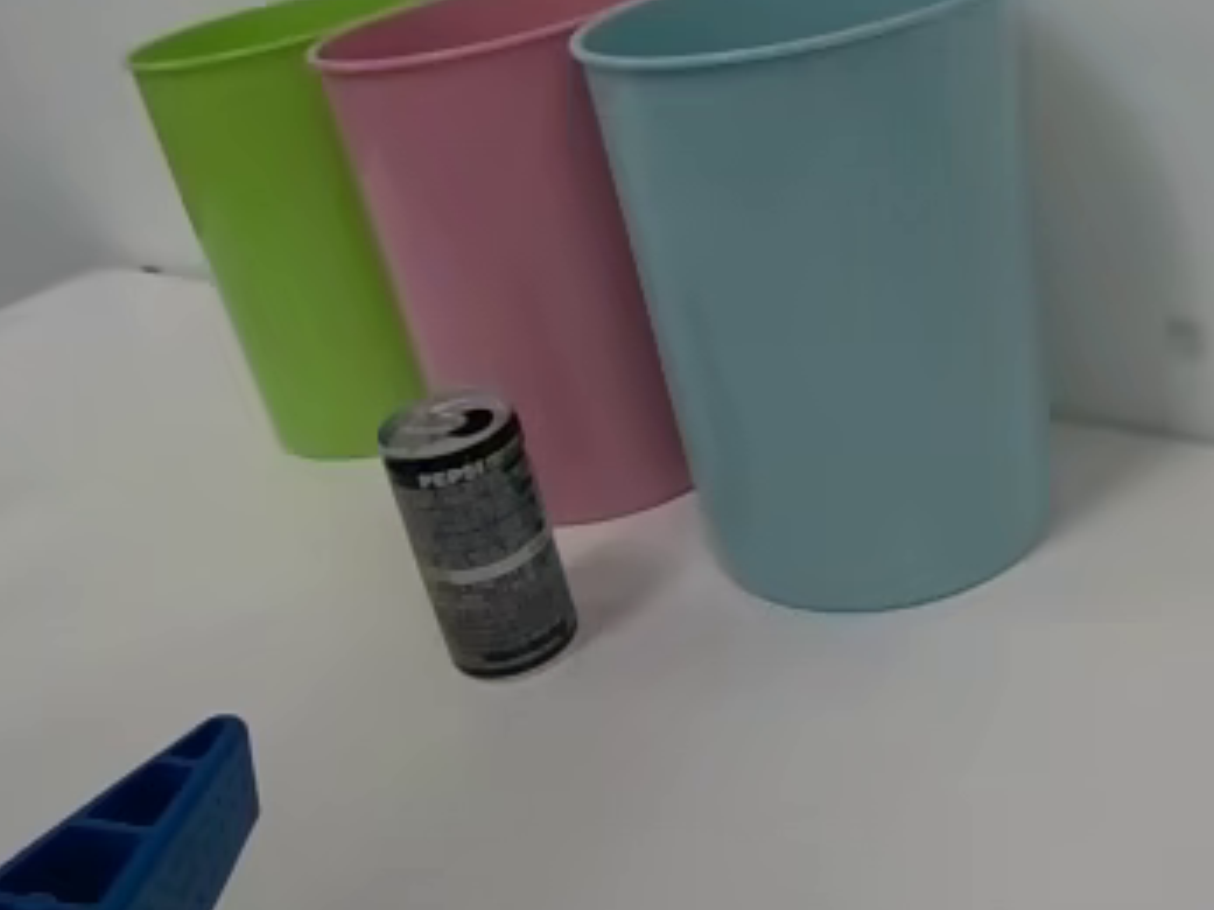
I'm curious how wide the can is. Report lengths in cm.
4.9cm
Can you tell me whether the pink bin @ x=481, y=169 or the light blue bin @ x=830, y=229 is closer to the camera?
the light blue bin
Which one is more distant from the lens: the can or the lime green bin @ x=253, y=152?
the lime green bin
